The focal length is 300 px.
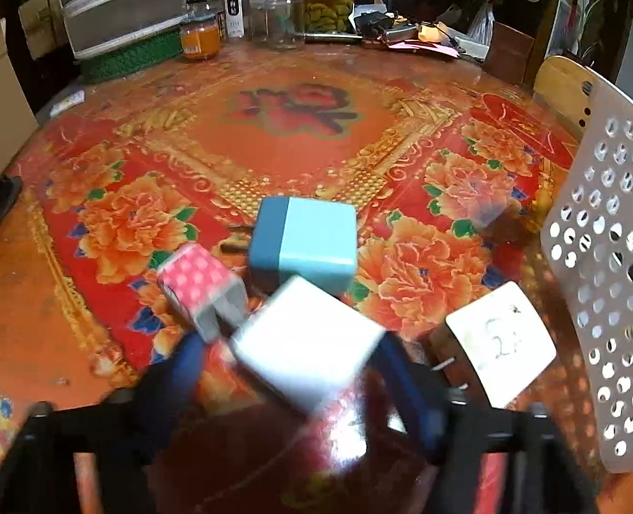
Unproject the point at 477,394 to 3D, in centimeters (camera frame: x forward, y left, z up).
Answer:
(10.0, -6.6, -5.5)

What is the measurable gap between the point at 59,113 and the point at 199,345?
47.9cm

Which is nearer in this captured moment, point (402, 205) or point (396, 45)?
point (402, 205)

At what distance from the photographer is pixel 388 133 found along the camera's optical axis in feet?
0.815

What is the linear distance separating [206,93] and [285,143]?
150 millimetres

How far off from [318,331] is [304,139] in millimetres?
178

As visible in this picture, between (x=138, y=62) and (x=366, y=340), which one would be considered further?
(x=138, y=62)

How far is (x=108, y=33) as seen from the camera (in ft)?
1.008

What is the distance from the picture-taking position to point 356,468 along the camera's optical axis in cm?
10.4

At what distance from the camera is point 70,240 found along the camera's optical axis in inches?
6.41

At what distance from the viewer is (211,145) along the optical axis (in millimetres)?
227

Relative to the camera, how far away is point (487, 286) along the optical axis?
15.9 cm

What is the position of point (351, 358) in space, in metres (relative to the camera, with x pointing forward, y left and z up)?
(0.102, -0.013, -0.035)

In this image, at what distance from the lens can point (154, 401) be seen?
2.59 inches

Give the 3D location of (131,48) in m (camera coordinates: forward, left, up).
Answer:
(0.343, 0.298, 0.350)

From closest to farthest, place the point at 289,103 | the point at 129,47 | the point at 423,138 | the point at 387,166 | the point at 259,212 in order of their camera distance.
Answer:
1. the point at 259,212
2. the point at 387,166
3. the point at 423,138
4. the point at 289,103
5. the point at 129,47

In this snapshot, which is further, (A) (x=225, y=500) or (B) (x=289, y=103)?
(B) (x=289, y=103)

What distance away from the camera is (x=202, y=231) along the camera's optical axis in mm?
173

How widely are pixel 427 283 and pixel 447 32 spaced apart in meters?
0.603

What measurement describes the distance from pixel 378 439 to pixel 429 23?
700 mm

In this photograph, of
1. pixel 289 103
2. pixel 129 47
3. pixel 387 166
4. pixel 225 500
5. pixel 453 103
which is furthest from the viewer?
pixel 129 47

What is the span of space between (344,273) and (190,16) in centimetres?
51.2

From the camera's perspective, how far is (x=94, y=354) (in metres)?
0.121
